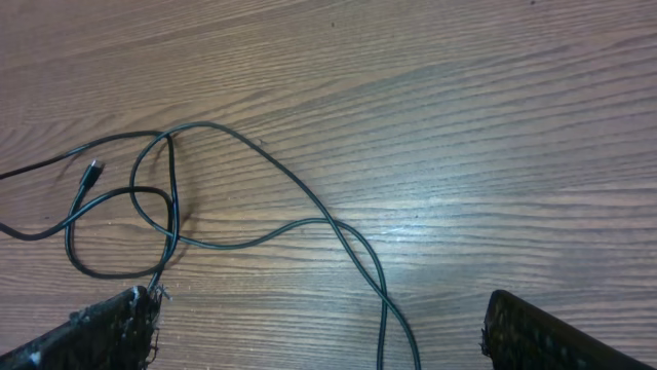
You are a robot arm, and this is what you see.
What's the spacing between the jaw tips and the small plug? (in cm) I estimate 36.2 cm.
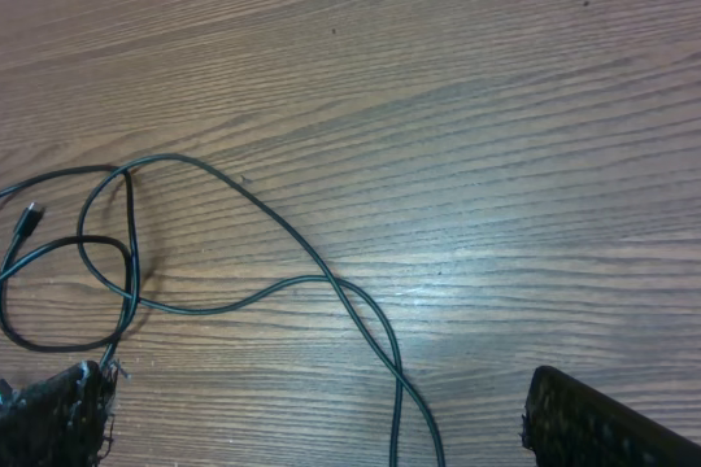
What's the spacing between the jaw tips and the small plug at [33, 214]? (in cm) I estimate 36.2 cm.
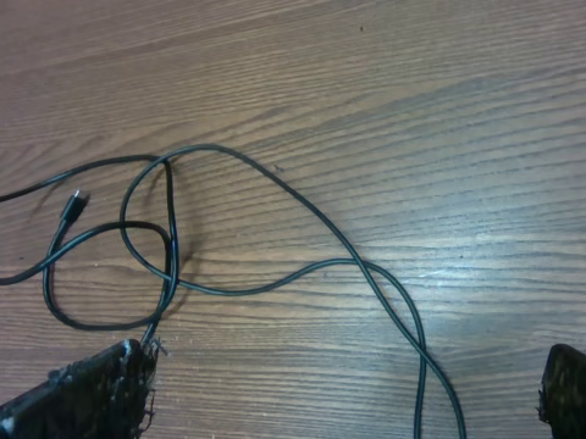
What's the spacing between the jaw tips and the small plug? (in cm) I estimate 36.2 cm.
